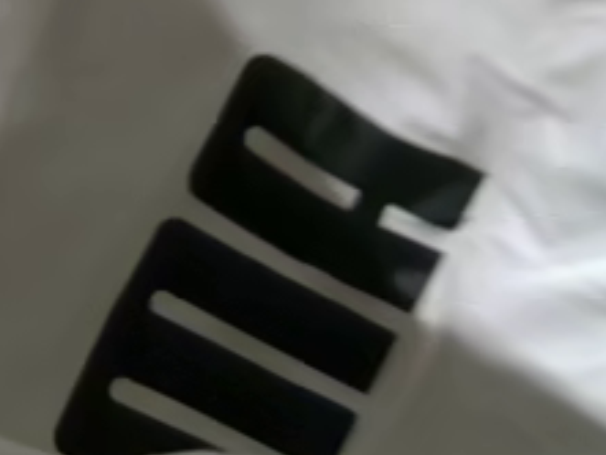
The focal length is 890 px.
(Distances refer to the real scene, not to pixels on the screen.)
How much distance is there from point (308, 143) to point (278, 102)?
16mm

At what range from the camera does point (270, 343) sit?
0.278m

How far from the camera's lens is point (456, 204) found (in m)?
0.298

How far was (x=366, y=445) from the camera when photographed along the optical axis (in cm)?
28.9

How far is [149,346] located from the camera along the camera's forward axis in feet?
0.870

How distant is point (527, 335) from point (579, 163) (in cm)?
5.9

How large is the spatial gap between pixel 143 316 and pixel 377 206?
82 mm

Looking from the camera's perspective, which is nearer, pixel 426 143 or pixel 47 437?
pixel 47 437

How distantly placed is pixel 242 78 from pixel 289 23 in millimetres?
23

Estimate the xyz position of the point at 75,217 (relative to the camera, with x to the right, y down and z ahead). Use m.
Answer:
(-0.068, -0.003, 0.259)

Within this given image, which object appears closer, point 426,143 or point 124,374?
point 124,374

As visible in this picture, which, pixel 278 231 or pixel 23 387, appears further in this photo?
pixel 278 231

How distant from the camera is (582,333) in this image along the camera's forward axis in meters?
0.313

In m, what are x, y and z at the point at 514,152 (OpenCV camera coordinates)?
(0.066, -0.024, 0.305)

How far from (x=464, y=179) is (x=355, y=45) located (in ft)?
0.182

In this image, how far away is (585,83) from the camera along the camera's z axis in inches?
12.40

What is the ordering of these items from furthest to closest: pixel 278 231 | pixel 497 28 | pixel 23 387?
pixel 497 28
pixel 278 231
pixel 23 387

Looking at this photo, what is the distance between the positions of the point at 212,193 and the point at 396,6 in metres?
0.085

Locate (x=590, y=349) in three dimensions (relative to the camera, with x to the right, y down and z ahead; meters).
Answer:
(0.093, 0.041, 0.314)

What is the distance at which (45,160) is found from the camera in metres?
0.256

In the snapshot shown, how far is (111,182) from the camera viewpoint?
0.863 ft

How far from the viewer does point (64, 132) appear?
0.259m

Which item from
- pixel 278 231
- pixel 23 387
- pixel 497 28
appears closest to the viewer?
pixel 23 387
